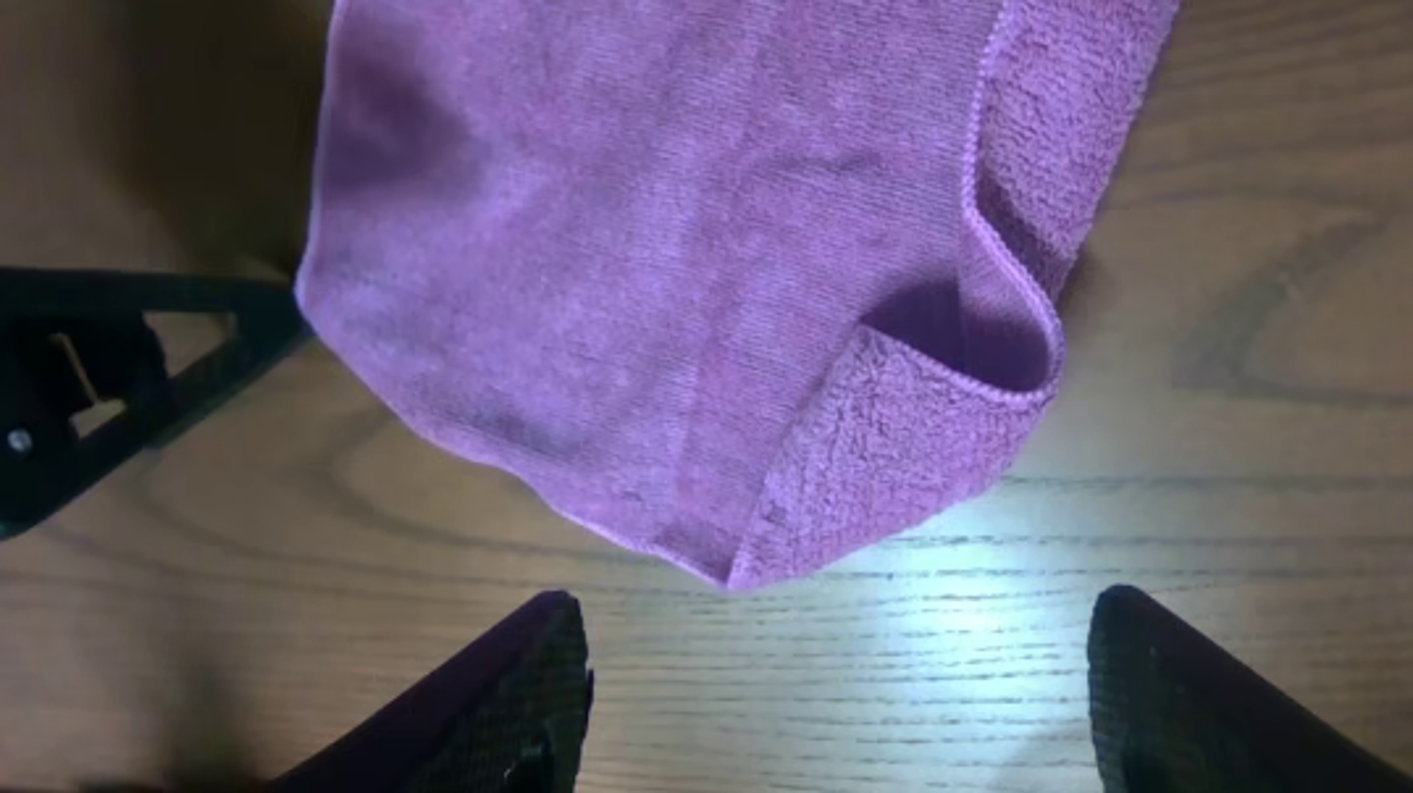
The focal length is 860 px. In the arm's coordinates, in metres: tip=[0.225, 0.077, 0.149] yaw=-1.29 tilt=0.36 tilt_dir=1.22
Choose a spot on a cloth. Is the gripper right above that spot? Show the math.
Cloth: at (734, 101)
Where the gripper would land: (977, 377)
Error right in the picture: about -0.080 m
Error up in the picture: about 0.070 m
Picture right, in the arm's axes = (cos(yaw), sin(yaw)) = (cos(-1.29), sin(-1.29)) = (0.277, -0.961)
Picture up, in the arm's axes = (-sin(yaw), cos(yaw)) = (0.961, 0.277)
Move = error right * picture right + error up * picture up = -0.080 * (0.277, -0.961) + 0.070 * (0.961, 0.277) = (0.045, 0.096) m
Target = tip + move = (0.225, 0.077) + (0.045, 0.096) = (0.270, 0.173) m
Distance to move = sqrt(0.045^2 + 0.096^2) = 0.106 m
Lined up (within 0.02 m)? 0.106 >= 0.02, so no
